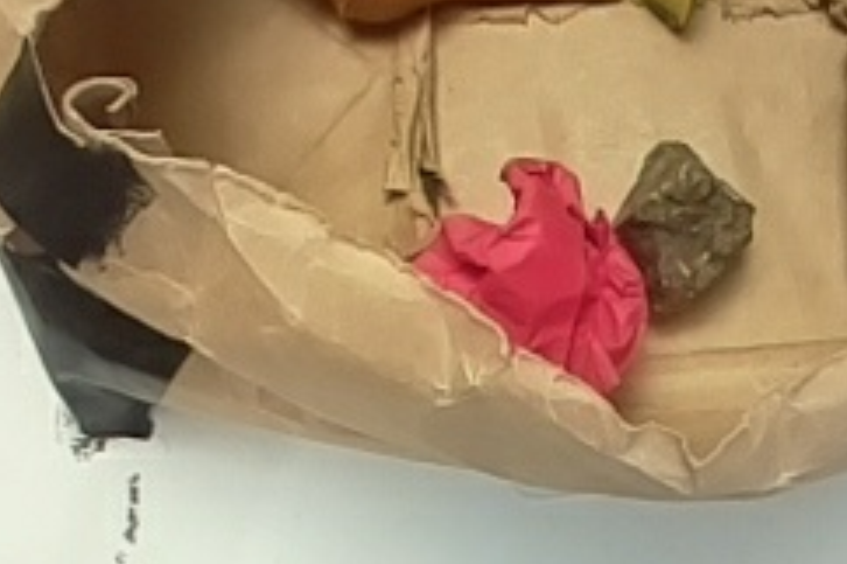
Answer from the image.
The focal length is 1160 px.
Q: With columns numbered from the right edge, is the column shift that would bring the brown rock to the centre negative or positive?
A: positive
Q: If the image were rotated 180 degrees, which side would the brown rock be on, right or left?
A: left
